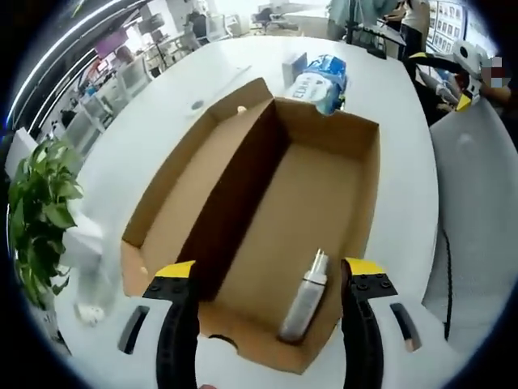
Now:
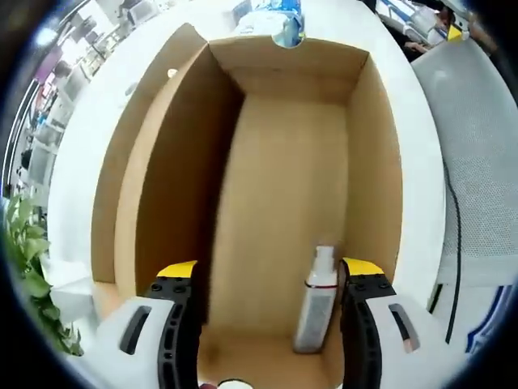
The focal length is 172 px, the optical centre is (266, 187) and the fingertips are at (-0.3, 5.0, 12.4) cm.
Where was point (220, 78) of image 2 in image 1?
[276, 125]
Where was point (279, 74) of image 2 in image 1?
[317, 131]
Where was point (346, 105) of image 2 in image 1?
[362, 162]
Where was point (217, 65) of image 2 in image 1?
[276, 115]
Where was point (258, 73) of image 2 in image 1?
[303, 127]
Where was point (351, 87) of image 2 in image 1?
[366, 149]
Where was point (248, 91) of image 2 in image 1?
[293, 139]
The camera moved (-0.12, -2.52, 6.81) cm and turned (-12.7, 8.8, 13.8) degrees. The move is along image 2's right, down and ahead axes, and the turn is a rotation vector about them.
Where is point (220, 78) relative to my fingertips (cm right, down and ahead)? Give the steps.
Match in image 1: (276, 125)
Lens distortion: too large to triangulate
Depth ≈ 14.8 cm
Right of the camera ≈ -4.7 cm
Down from the camera ≈ -11.3 cm
Offset = (right, down, depth) - fingertips = (-4.7, -11.3, 14.8) - (-0.3, 5.0, 12.4) = (-4.4, -16.3, 2.4) cm
Between the fingers? no
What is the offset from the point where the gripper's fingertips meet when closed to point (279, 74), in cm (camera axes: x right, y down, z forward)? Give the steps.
Match in image 1: (317, 131)
Lens distortion: too large to triangulate
Depth ≈ 15.1 cm
Right of the camera ≈ 1.4 cm
Down from the camera ≈ -11.8 cm
Offset = (right, down, depth) - fingertips = (1.4, -11.8, 15.1) - (-0.3, 5.0, 12.4) = (1.7, -16.8, 2.7) cm
Between the fingers? no
